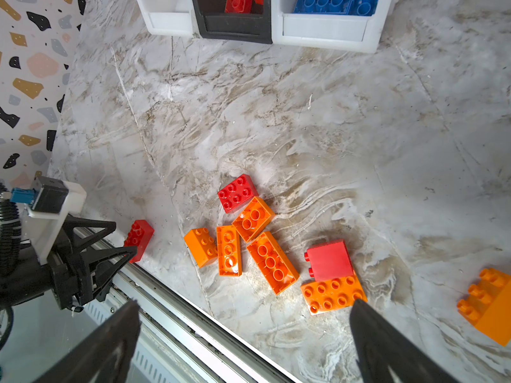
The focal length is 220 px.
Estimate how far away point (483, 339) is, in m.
0.19
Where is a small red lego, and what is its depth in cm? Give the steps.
Position in the image: (240, 192)
Opposite edges: (222, 204), (252, 183)
Apparent size = √((252 - 222)² + (204 - 183)²) = 37 px
True size ≈ 4.9 cm
Depth = focal length × true size / apparent size = 220 × 4.9 / 37 = 29.1 cm
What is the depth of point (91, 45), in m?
0.51
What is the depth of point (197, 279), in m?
0.33
